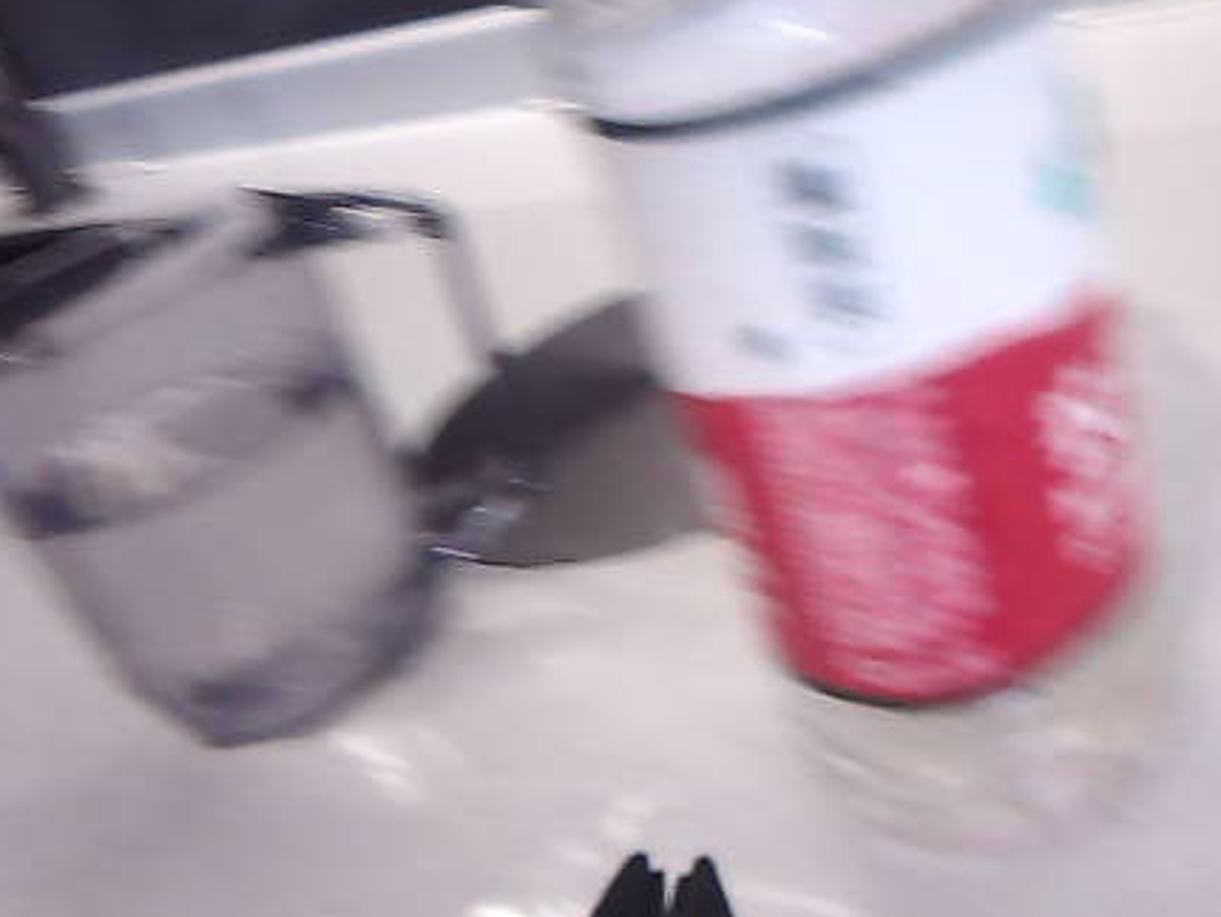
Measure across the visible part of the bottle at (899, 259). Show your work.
True size ≈ 5.8 cm
Edges: (651, 299), (1100, 228)
Size in the image = √((1100 - 651)² + (299 - 228)²) = 455 px
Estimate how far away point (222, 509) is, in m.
0.261
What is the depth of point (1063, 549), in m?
0.178
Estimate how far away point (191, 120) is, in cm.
86.9
